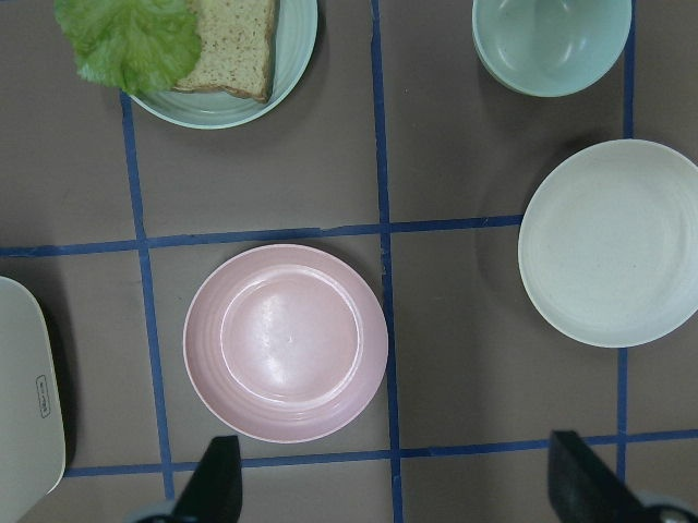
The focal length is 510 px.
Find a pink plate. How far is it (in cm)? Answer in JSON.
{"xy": [287, 332], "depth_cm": 52.7}
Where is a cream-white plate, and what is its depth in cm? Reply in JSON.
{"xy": [609, 234], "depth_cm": 50.2}
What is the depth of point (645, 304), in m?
0.510
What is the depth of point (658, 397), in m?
0.544
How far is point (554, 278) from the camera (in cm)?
50.7
